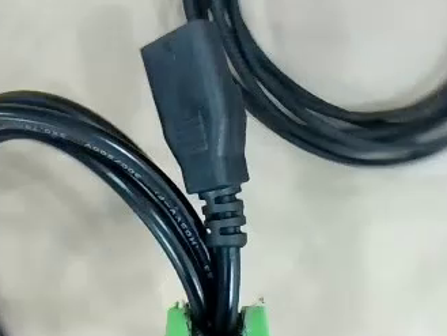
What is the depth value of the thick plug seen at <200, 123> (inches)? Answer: About 4.8 inches
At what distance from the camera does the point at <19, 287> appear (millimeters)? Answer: About 221 millimeters
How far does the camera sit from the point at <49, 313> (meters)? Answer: About 0.225 meters
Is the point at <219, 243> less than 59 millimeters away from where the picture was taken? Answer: Nope
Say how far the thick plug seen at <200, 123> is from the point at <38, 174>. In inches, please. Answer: About 4.6 inches
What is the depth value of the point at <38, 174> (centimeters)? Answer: About 20.8 centimeters
